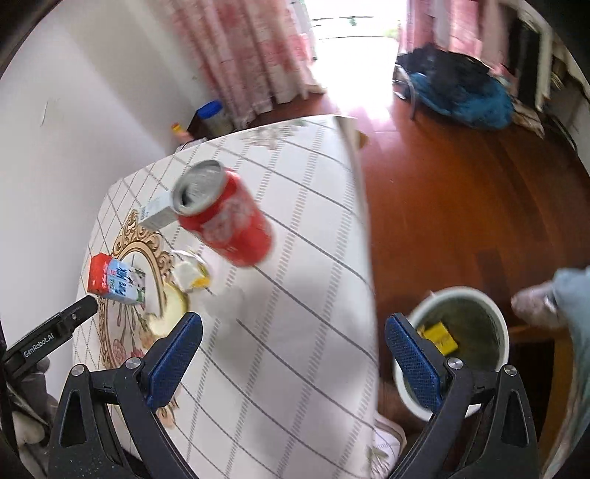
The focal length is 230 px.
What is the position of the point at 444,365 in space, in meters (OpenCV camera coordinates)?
(0.055, 0.043, 0.062)

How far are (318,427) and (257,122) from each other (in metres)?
1.241

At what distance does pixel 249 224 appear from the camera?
187 millimetres

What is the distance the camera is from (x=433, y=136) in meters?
0.785

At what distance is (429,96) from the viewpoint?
71.4 centimetres

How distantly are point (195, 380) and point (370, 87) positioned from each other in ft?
4.777

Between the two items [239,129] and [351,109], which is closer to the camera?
[351,109]

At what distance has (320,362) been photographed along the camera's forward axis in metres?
0.195

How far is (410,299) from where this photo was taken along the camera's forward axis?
592mm

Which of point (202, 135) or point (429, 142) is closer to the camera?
point (429, 142)

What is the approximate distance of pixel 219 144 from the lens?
0.351 meters

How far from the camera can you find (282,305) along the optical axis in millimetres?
225

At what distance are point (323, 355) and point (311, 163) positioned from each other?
0.233 meters

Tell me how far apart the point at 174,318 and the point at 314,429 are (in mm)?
197

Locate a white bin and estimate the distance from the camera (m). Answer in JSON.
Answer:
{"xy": [468, 327], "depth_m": 0.375}

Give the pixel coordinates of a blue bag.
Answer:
[464, 96]

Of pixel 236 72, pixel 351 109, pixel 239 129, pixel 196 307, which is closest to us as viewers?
pixel 196 307

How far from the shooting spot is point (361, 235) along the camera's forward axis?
0.239 m

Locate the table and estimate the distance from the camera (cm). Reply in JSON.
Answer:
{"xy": [295, 331], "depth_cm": 21.2}

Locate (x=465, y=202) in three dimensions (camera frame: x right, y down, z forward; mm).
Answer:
(628, -175, 649)
